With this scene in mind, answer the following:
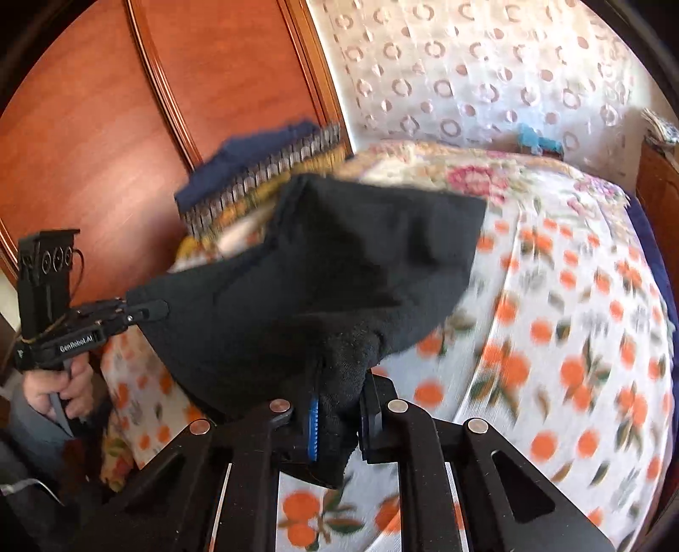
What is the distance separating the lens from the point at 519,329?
0.590ft

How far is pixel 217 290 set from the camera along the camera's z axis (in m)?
0.24

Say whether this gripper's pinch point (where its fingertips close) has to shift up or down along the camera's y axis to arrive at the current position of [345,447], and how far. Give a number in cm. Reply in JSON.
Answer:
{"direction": "down", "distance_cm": 2.2}

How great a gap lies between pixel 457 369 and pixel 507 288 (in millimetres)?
99

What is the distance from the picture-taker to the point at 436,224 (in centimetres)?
26.4

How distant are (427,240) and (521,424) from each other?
187 mm

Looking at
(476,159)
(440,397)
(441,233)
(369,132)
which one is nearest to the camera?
(440,397)

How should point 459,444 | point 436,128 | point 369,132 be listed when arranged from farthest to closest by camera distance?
1. point 369,132
2. point 436,128
3. point 459,444

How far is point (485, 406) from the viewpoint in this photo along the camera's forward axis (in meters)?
0.15

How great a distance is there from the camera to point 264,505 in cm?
4.1

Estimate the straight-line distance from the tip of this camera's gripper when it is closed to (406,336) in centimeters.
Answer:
6.2

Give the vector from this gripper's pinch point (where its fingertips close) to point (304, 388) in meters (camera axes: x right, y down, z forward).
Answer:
(-0.013, -0.003, -0.041)

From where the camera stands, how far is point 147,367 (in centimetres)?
24.3

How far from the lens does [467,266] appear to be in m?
0.23

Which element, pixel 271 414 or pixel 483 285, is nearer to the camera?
pixel 271 414

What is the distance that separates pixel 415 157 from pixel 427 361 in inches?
45.58

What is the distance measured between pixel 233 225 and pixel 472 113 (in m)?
1.84

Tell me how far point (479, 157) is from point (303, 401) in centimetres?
128.8

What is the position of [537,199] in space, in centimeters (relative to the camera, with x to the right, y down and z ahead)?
(70.1, -32.8, 69.5)

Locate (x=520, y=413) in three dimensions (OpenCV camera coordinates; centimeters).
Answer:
(12.4, 8.2, 13.5)

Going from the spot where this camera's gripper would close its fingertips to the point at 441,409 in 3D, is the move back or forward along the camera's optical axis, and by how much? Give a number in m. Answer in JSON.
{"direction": "forward", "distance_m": 0.026}

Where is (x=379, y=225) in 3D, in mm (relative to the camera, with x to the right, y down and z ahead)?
(45, -73, 279)

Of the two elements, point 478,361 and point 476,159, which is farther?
point 476,159

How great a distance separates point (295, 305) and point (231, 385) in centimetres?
9.2

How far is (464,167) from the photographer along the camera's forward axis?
0.93 m

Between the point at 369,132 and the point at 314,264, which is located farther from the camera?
the point at 369,132

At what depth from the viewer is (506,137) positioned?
131.4 cm
